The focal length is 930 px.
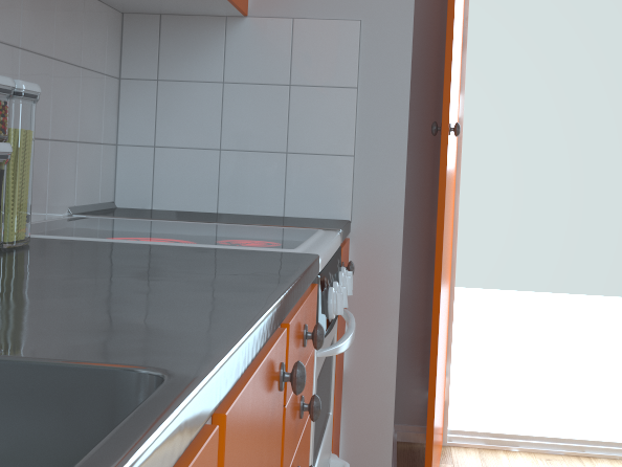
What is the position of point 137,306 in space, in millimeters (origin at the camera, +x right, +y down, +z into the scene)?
(-177, 74, 953)

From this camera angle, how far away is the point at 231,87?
8.39 feet

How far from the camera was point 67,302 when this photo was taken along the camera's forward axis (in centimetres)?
96

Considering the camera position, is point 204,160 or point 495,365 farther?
point 495,365

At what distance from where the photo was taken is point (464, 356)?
34.6 ft

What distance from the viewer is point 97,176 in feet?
8.08

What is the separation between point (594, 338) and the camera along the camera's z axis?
1209cm

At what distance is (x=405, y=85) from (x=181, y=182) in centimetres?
68

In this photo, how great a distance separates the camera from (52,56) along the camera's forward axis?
2088mm

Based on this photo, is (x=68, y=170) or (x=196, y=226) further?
(x=68, y=170)

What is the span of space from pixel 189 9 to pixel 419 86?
1.19m

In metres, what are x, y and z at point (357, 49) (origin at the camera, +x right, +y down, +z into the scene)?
(0.13, -0.50, 2.51)

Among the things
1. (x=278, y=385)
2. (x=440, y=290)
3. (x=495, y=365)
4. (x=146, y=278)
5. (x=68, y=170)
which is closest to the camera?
(x=278, y=385)

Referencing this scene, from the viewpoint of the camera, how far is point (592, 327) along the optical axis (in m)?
13.0

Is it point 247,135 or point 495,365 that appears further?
point 495,365

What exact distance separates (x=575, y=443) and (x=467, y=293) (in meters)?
12.5

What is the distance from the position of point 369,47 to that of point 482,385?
7.12 metres

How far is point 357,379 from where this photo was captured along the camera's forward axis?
2587mm

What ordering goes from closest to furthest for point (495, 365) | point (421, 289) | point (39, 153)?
point (39, 153) → point (421, 289) → point (495, 365)

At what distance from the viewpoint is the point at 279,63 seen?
2537 mm

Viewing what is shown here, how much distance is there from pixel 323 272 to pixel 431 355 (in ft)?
3.18

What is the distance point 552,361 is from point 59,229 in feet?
30.7

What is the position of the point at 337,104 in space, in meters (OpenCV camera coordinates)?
(0.07, -0.36, 2.53)
